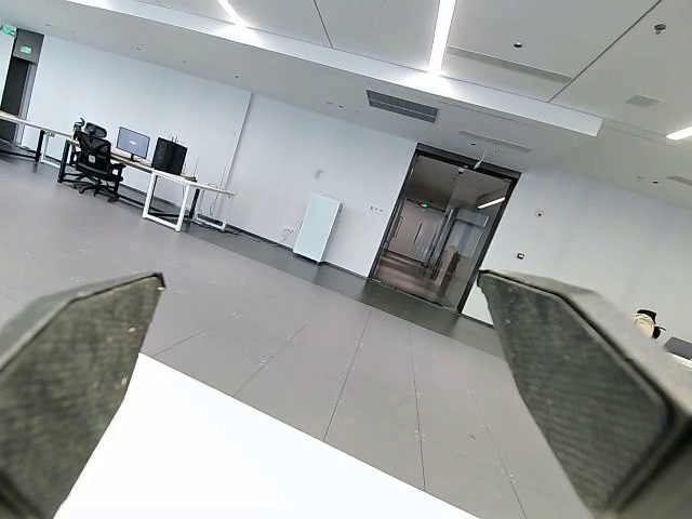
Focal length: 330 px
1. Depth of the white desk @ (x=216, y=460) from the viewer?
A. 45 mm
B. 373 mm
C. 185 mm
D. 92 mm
B
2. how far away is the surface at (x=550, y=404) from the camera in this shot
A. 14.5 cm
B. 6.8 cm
B
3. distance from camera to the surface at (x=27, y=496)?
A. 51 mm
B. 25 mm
A
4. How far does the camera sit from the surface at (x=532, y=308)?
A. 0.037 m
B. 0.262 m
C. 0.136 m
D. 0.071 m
D
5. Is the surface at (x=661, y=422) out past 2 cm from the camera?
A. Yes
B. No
A
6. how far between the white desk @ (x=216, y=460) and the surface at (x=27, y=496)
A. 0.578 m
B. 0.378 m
B
